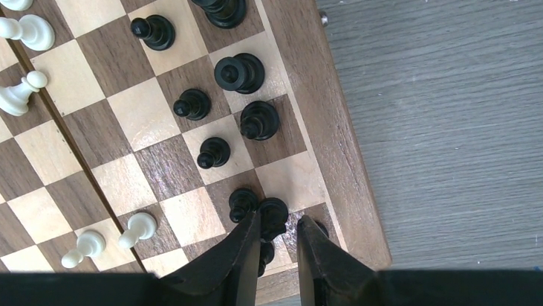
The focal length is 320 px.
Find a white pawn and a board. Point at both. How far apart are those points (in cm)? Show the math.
White pawn: pixel (10, 97), depth ≈ 15.6 cm
Board: pixel (116, 83), depth ≈ 16.3 cm
Gap in the image plane ≈ 4.9 cm
Depth gap = 16.3 - 15.6 = 0.7 cm
Straight-line distance = √(gap in the image plane² + depth gap²) = √(4.9² + 0.7²) = 4.9 cm
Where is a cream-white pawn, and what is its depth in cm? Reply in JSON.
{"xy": [90, 240], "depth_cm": 18.8}
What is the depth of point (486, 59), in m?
0.17
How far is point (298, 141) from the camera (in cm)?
16.7
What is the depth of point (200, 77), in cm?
16.0
